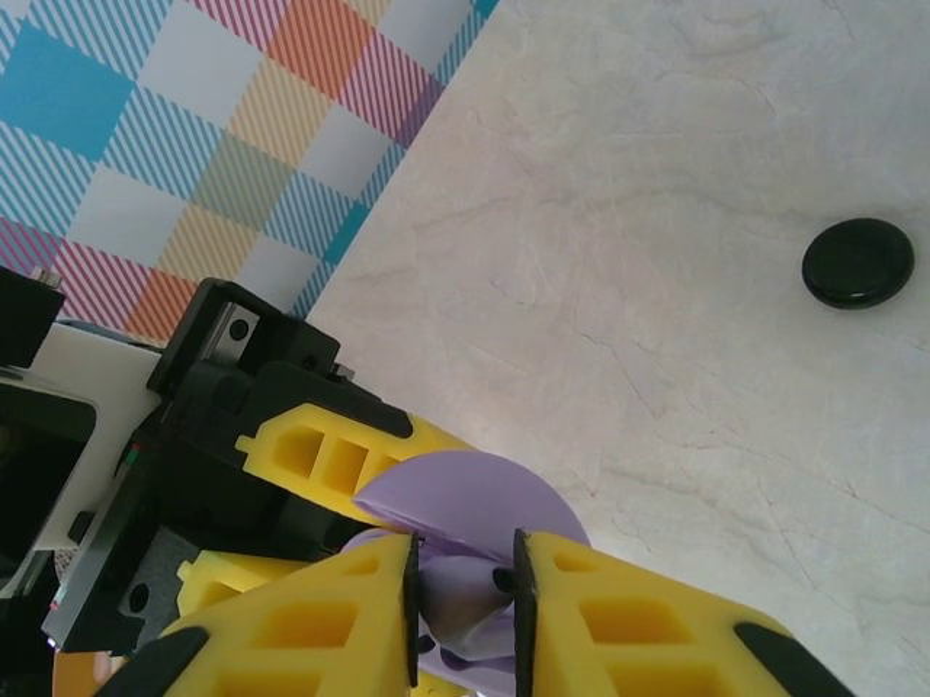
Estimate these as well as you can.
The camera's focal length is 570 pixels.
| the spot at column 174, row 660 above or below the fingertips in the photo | Below. |
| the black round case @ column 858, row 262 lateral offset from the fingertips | Right 0.206 m. |
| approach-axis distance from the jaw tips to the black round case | 0.219 m. |
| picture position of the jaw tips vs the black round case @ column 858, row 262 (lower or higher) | Lower. |
